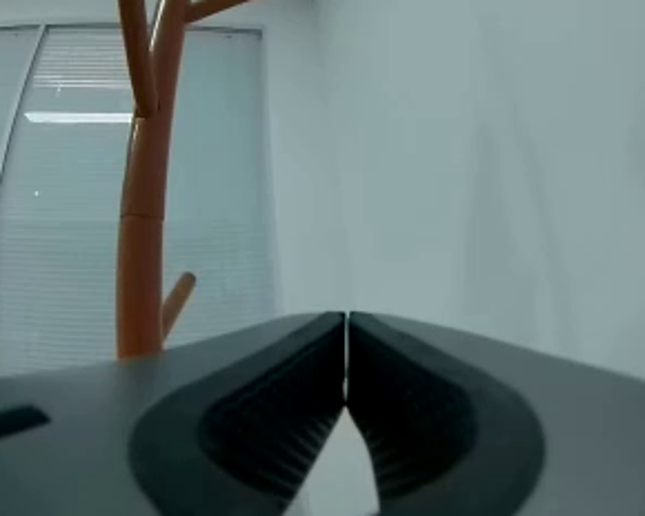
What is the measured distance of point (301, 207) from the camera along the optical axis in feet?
3.464

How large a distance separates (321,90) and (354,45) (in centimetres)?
28.0

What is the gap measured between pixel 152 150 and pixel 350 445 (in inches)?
39.62

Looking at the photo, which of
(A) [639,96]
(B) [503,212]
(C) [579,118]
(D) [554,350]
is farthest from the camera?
(B) [503,212]

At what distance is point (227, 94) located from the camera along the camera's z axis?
1063 mm

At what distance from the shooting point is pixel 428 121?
601 mm

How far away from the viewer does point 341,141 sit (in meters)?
1.042

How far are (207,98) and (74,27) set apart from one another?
2.114 ft

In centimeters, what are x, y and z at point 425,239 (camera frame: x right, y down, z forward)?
(20.9, -3.3, 67.4)

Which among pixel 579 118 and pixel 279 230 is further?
pixel 279 230

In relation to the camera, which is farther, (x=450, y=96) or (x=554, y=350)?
(x=450, y=96)

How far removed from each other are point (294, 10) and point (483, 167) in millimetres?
1167

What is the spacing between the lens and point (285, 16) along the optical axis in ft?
3.700

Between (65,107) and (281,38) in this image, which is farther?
(281,38)

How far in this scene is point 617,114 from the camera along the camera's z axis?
0.877 feet

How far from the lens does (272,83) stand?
42.75 inches

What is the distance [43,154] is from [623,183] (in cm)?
138.9

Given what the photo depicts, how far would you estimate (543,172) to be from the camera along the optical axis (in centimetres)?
38.4

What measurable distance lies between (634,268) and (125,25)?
497 mm

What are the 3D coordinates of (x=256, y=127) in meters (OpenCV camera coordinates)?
(-0.230, -0.430, 1.072)

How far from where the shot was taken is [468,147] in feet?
1.676

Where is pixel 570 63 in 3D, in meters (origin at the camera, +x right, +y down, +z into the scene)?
(0.307, -0.217, 0.299)

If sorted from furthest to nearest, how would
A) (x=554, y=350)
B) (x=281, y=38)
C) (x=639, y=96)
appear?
(x=281, y=38) > (x=554, y=350) > (x=639, y=96)
